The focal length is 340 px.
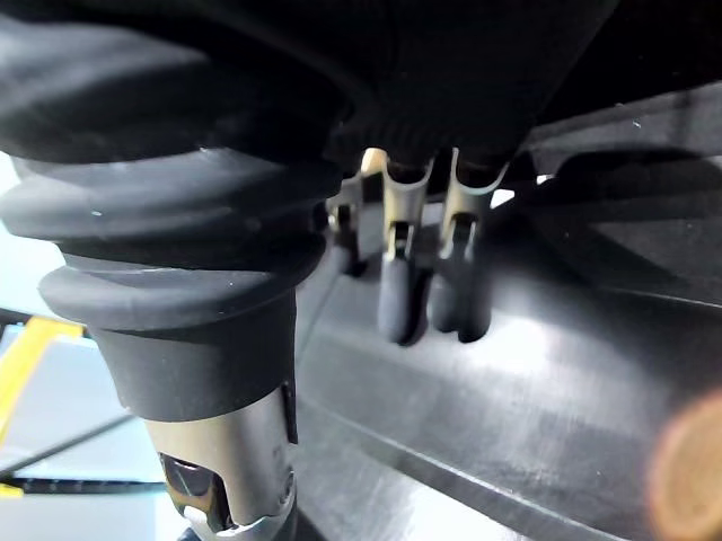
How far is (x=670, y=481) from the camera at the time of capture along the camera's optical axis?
0.272ft

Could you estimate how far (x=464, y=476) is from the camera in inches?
4.61

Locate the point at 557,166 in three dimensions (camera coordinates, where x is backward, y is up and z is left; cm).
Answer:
(-12.0, 4.2, -7.3)

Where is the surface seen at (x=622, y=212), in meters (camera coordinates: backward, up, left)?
(-0.105, 0.023, -0.084)

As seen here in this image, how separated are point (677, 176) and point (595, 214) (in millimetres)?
22

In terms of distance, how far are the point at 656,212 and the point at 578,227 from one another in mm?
20

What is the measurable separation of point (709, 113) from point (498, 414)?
10.9 cm

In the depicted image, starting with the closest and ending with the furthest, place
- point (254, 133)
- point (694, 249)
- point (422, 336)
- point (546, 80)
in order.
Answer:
point (254, 133) → point (546, 80) → point (694, 249) → point (422, 336)

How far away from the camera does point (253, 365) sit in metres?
0.071

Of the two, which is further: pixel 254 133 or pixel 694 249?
pixel 694 249

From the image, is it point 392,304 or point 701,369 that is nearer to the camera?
point 701,369

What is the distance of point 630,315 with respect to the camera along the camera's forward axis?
9.7 cm

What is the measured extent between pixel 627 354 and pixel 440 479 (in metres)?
0.078

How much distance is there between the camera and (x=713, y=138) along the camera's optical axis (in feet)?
0.307

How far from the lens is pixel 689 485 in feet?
0.263

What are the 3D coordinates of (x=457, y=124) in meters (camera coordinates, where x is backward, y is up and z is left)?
(-0.074, 0.035, -0.023)

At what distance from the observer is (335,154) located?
0.074 metres

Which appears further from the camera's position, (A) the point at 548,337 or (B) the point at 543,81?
(A) the point at 548,337

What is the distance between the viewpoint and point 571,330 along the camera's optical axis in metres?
0.106

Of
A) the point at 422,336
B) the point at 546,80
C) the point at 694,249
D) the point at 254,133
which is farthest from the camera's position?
the point at 422,336

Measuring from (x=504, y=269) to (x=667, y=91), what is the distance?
2.82 inches

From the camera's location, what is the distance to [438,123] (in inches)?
2.88

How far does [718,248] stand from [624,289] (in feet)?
0.076
